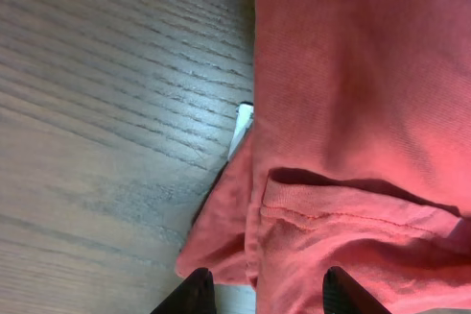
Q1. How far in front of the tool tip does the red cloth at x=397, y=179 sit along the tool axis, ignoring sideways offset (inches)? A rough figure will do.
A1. 2 in along the approach axis.

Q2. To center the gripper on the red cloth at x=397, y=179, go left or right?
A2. right

